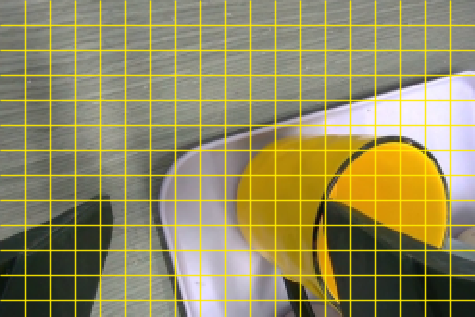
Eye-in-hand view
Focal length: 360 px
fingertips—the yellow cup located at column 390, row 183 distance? Around 111 millimeters to the yellow cup located at column 390, row 183.
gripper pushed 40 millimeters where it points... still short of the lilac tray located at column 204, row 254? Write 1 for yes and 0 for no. 0
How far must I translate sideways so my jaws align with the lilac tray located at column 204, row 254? 9 millimeters to the left or so.
